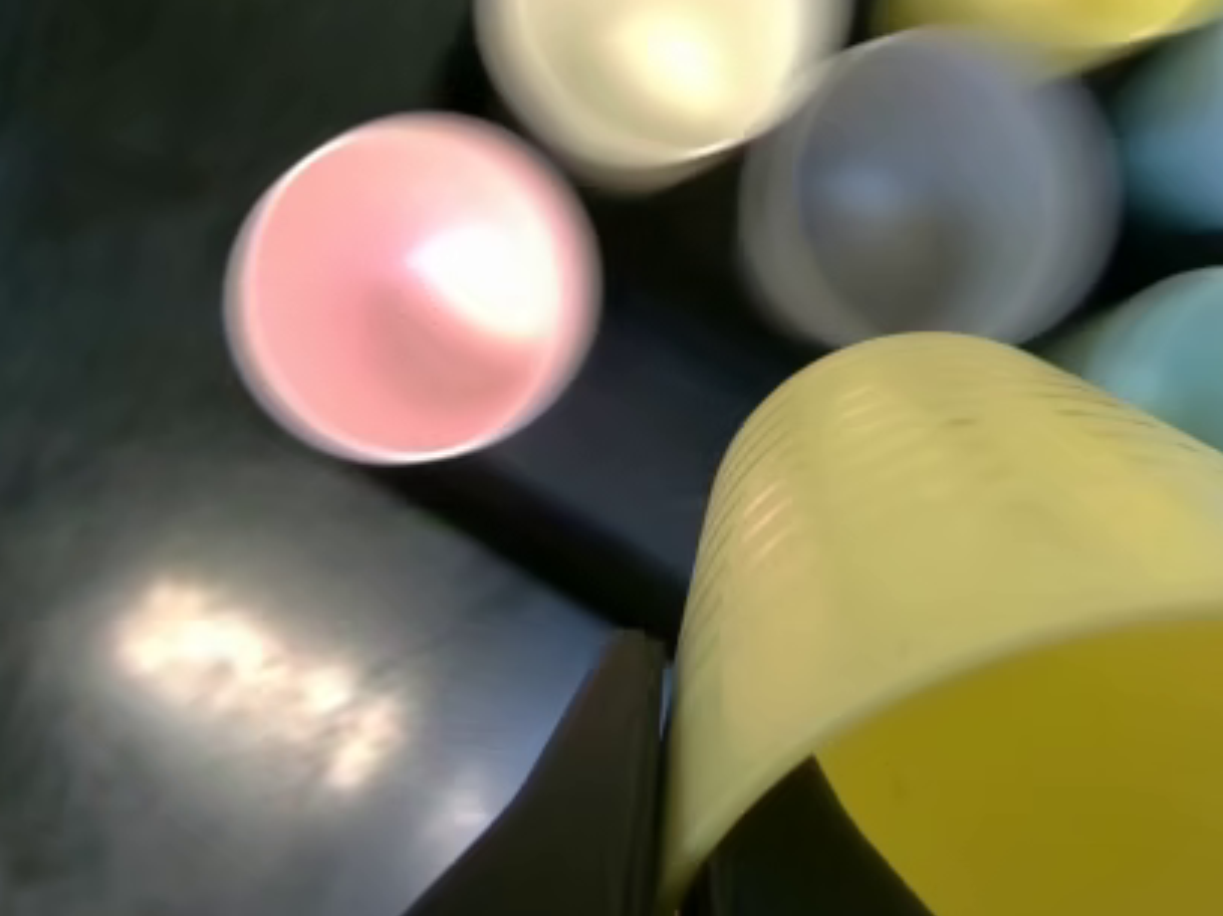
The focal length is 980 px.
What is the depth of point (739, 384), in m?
0.296
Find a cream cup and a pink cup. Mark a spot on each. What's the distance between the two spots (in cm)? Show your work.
Cream cup: pixel (664, 1), depth ≈ 22.8 cm
Pink cup: pixel (417, 287), depth ≈ 22.5 cm
Difference across the image ≈ 8.8 cm
Depth difference = 22.8 - 22.5 = 0.3 cm
Straight-line distance = √(difference across the image² + depth difference²) = √(8.8² + 0.3²) = 8.8 cm
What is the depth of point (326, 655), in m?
0.284
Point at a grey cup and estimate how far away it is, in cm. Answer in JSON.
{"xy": [920, 182], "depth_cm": 23.5}
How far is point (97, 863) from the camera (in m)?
0.276
